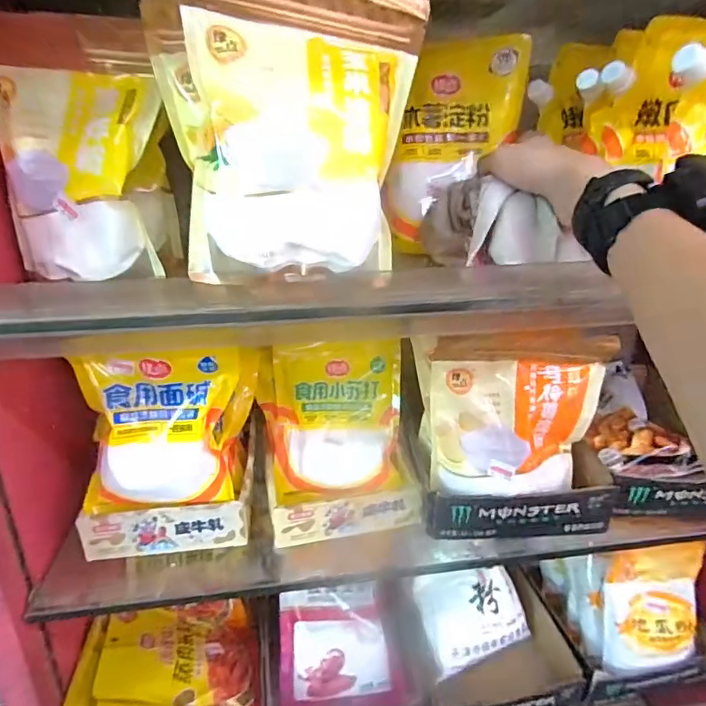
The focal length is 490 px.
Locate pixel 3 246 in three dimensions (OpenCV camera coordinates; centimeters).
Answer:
(-27.8, -8.5, 38.7)

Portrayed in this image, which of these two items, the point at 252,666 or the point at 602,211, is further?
the point at 252,666

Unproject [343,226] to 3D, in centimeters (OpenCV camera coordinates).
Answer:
(-0.6, -8.4, 32.2)

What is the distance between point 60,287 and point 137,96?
15.0cm

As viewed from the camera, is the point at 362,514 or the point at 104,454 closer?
the point at 104,454

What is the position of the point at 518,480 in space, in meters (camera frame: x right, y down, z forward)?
(0.153, 0.116, 0.464)

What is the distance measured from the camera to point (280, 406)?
0.567 meters

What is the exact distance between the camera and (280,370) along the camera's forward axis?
571mm

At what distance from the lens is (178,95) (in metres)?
0.331

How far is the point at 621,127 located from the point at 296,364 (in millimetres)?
392

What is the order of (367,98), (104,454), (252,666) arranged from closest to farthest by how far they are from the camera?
(367,98), (104,454), (252,666)

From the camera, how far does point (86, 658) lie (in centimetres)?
53.0

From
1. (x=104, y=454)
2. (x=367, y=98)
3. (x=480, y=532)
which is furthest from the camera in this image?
(x=480, y=532)

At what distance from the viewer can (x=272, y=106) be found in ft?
0.972

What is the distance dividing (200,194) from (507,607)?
613 millimetres

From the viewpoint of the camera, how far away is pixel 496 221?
1.299 feet

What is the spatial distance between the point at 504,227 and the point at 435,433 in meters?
0.200

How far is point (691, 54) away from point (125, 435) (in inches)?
20.17

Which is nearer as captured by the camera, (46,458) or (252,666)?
(46,458)

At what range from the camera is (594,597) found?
640 mm

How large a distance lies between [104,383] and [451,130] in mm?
400

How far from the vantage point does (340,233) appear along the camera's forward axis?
1.061ft

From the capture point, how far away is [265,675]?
0.616 meters
